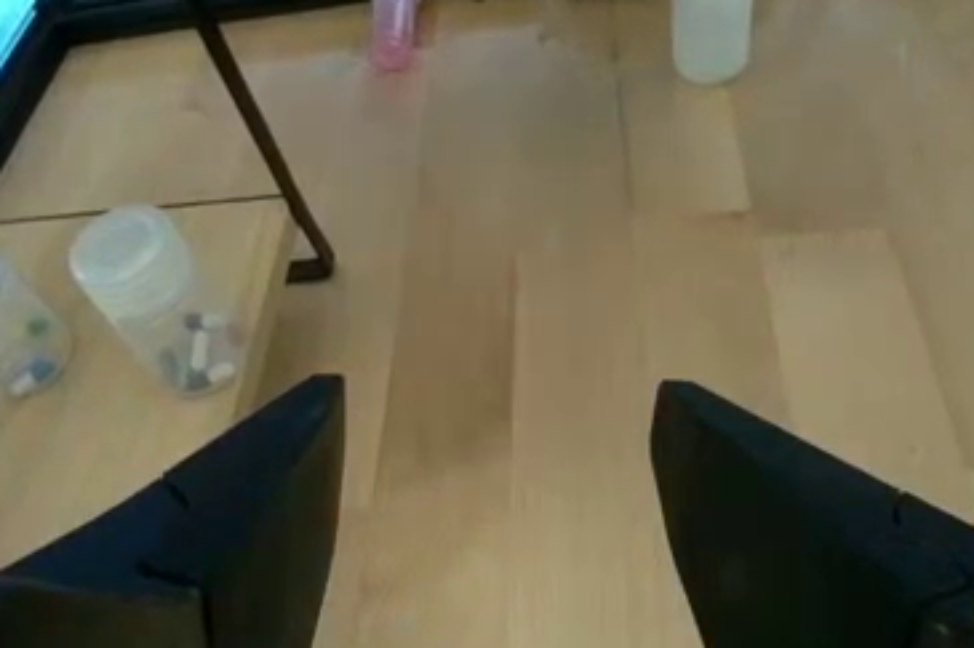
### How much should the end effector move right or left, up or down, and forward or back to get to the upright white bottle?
109 mm to the right, 38 mm up and 282 mm forward

